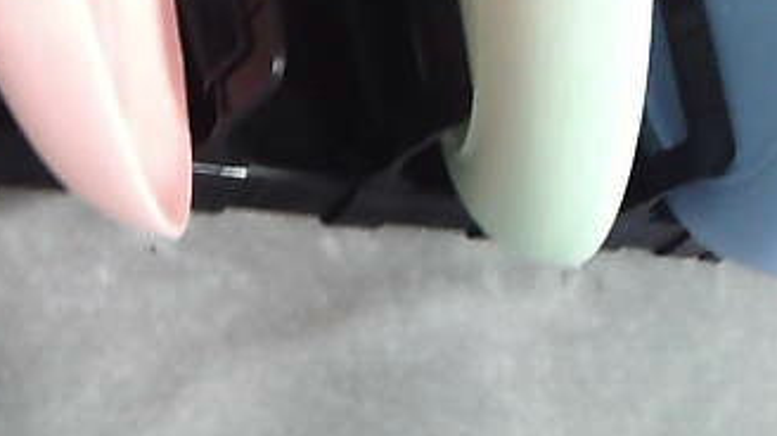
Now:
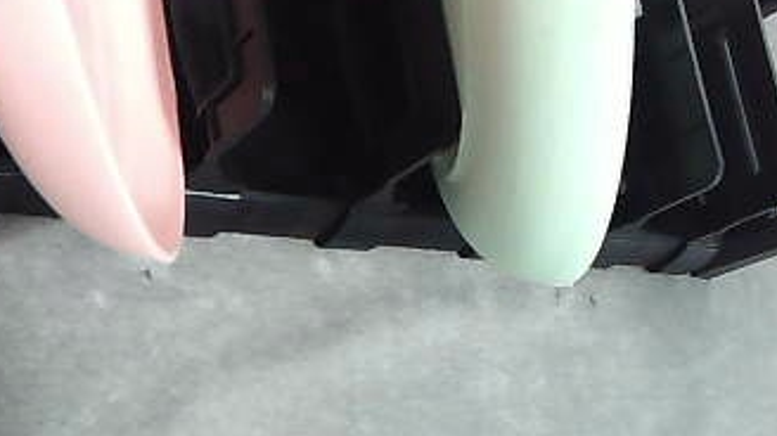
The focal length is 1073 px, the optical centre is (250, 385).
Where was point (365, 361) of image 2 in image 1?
[372, 341]
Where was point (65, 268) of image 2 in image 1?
[70, 243]
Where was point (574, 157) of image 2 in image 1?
[589, 136]
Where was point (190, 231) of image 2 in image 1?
[196, 206]
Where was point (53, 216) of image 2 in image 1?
[58, 189]
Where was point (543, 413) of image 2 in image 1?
[549, 396]
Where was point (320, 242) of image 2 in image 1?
[327, 220]
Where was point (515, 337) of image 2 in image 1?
[521, 319]
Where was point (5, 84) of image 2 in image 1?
[15, 51]
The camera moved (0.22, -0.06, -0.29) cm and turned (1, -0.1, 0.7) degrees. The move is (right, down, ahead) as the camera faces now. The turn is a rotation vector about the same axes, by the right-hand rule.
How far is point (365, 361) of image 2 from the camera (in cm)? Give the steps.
Same point in image 1: (372, 341)
Lens distortion: small
Without the rotation = (372, 341) rotated by (-1, 0.1, -0.7) degrees = (373, 358)
Parallax in x = 373 - 365 = 8 px, too small to triangulate
Depth ≈ 37.5 cm
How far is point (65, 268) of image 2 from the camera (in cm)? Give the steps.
Same point in image 1: (70, 243)
Lens distortion: small
Without the rotation = (70, 243) rotated by (-1, 0.1, -0.7) degrees = (71, 264)
Parallax in x = 71 - 65 = 6 px, too small to triangulate
Depth ≈ 31.8 cm
